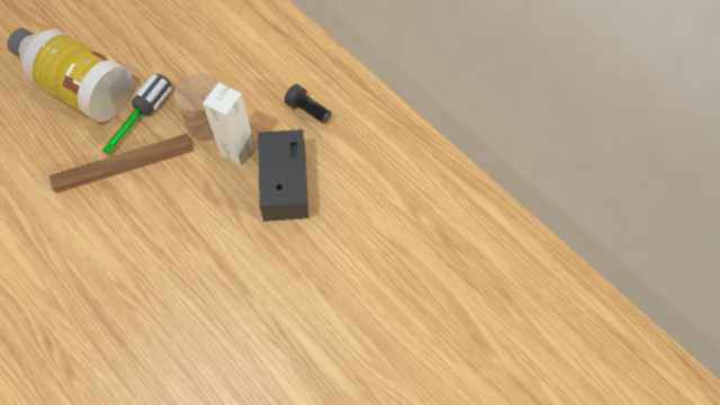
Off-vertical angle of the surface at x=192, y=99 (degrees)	90
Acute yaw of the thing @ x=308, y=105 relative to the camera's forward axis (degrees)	53
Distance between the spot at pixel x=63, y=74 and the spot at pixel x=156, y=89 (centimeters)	9
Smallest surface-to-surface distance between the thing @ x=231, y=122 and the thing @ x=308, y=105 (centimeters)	5
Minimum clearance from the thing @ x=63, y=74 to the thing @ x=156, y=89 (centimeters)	1
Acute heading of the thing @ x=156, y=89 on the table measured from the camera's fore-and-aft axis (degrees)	29
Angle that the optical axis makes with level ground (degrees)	65
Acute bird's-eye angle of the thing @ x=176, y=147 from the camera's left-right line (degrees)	20
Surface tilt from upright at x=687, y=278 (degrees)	0
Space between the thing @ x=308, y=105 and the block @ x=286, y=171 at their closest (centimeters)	3
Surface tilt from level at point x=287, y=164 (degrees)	0
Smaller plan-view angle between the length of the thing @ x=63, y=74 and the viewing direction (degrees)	58
